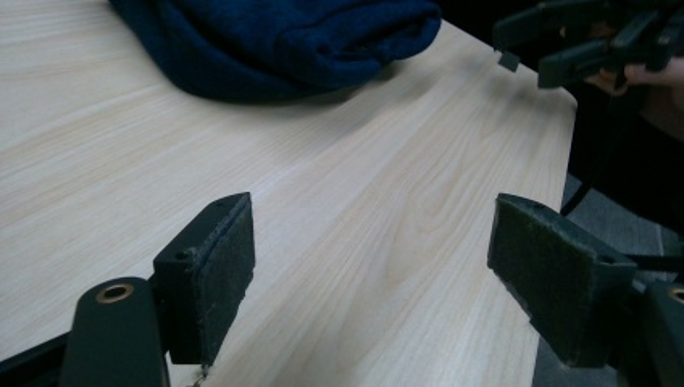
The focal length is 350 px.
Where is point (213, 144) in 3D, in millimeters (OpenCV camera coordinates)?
(-64, -25, 173)

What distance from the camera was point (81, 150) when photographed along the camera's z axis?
0.149 metres

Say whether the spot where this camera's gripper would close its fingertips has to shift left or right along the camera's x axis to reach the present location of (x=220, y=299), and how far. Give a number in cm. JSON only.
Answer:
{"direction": "left", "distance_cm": 3.6}

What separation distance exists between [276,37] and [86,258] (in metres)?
0.133

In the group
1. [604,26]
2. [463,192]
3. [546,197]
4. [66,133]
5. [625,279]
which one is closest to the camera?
[625,279]

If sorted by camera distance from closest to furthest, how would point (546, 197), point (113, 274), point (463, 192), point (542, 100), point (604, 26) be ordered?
point (113, 274)
point (463, 192)
point (546, 197)
point (604, 26)
point (542, 100)

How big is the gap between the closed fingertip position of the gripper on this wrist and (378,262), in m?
0.049

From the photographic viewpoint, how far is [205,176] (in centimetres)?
15.9

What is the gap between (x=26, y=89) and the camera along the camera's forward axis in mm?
161

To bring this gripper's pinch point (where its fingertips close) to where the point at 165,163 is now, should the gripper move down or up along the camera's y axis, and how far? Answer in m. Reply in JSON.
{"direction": "up", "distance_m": 0.021}

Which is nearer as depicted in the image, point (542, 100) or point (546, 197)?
point (546, 197)

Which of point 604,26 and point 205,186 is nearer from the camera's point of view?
point 205,186

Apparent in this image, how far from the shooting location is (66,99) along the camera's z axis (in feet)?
0.539

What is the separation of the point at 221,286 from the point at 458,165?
18.2 cm

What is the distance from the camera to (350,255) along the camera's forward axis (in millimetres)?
154

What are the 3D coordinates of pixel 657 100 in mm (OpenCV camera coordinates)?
(242, -72, 268)

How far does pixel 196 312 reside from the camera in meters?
0.066

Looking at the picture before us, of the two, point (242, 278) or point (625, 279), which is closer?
point (625, 279)

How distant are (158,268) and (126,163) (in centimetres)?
10.8

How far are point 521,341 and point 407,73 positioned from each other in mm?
209

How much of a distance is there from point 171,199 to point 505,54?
0.375 metres

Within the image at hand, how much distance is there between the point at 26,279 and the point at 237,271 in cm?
8.1

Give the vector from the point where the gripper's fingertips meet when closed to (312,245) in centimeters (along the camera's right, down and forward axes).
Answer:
(-2.3, 1.5, 3.8)

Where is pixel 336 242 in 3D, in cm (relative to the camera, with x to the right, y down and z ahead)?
(-0.3, 2.2, 15.7)

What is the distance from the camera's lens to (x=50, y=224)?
0.125 metres

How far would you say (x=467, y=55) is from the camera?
0.346 metres

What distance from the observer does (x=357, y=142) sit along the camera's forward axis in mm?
207
